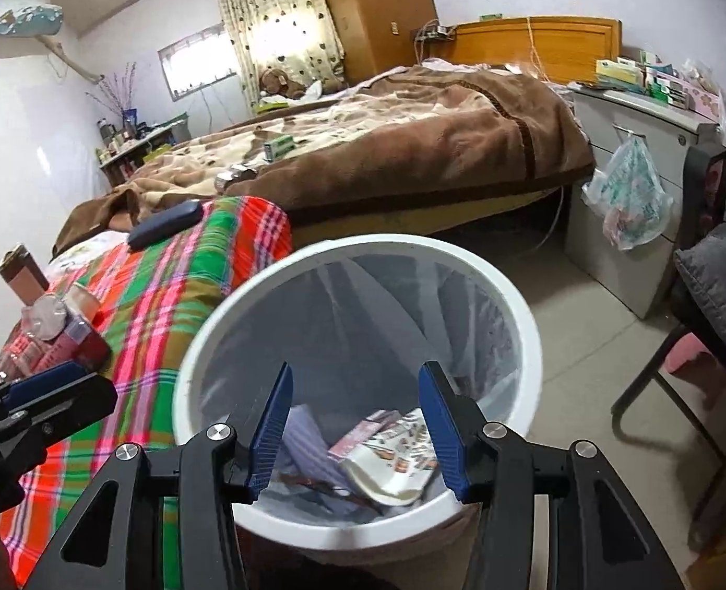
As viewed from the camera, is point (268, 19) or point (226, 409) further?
point (268, 19)

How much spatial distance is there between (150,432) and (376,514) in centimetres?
18.9

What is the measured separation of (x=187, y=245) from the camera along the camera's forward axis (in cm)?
36.6

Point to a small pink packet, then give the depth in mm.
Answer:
(360, 432), 266 mm

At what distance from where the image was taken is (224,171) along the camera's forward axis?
2.711 ft

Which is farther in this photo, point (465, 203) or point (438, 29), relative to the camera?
point (438, 29)

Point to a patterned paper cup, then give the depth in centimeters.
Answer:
(396,461), 22.8 centimeters

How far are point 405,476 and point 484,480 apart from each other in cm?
17.9

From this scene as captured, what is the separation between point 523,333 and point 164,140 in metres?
2.674

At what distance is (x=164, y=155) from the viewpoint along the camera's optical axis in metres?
1.341

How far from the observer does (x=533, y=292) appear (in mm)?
848

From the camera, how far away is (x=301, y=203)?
0.647 meters

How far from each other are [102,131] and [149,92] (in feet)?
1.693

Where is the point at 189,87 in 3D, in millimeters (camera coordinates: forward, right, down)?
(2002, -1446, -1744)

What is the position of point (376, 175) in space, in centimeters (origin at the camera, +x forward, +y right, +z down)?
(64.9, 3.0, -25.3)

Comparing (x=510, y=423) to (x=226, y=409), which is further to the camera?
(x=226, y=409)

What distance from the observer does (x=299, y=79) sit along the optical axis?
2185 mm

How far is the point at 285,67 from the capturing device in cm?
210.4

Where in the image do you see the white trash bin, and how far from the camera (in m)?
(360,518), 0.225 m

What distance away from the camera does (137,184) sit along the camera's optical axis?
0.911 meters
